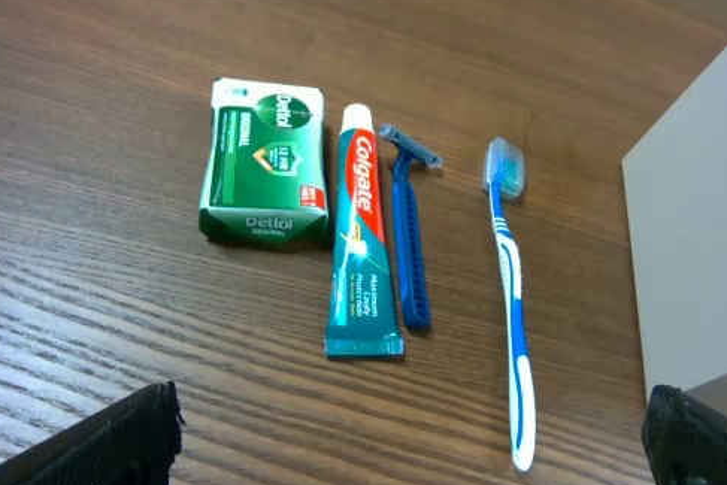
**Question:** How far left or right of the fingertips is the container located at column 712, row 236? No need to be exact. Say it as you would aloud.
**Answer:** Fourteen centimetres to the right

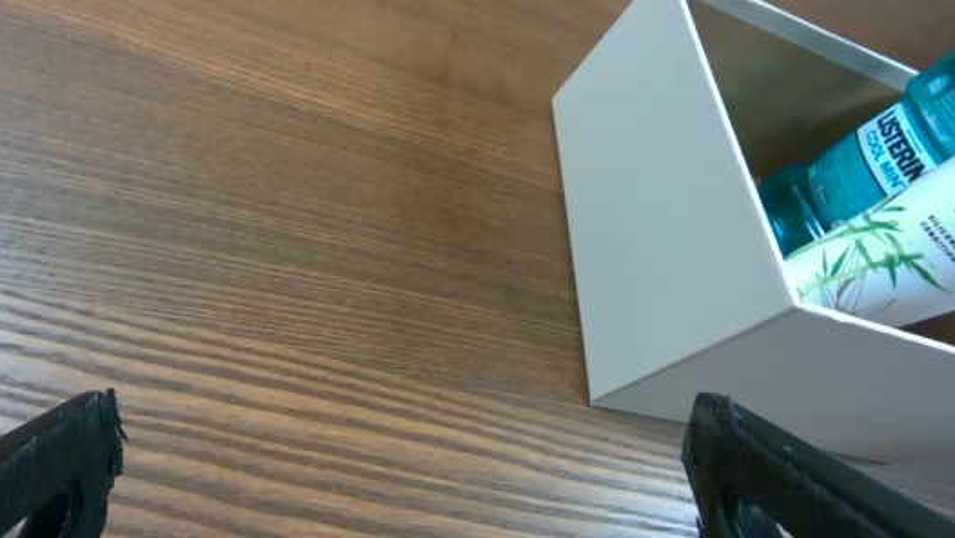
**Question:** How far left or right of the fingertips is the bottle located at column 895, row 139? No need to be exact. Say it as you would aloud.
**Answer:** Twenty-five centimetres to the right

